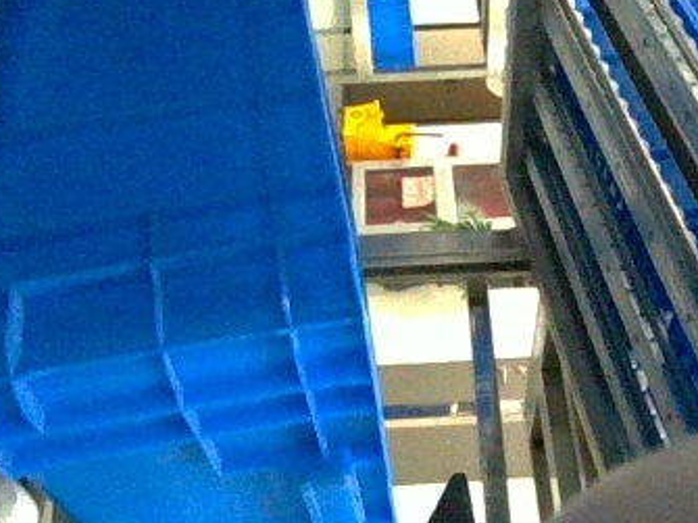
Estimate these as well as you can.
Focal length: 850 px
**Pick the farther one: the spot at pixel column 651, row 324 or the spot at pixel column 263, row 367.**
spot at pixel column 651, row 324

**Pick the farther one: the spot at pixel column 586, row 215 or the spot at pixel column 138, row 271.**
spot at pixel column 586, row 215

**Pick the farther one: the spot at pixel column 165, row 92 or the spot at pixel column 61, row 396.**
spot at pixel column 165, row 92

**How far is the spot at pixel column 144, row 240 from where the picture was taken, in cm? Just the number.**
34.6

